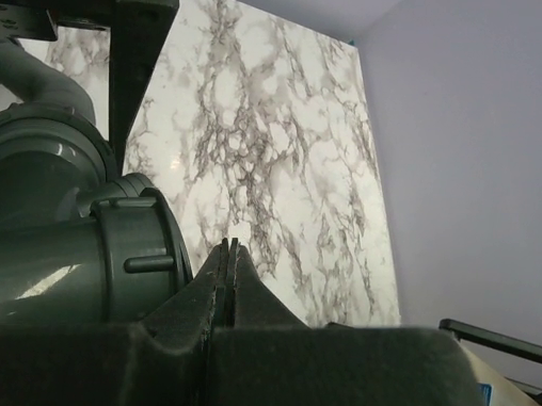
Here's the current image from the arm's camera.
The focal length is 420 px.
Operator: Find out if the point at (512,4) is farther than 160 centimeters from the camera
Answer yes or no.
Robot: no
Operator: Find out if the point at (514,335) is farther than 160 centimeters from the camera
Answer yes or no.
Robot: no
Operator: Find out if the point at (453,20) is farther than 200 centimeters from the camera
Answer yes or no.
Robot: no
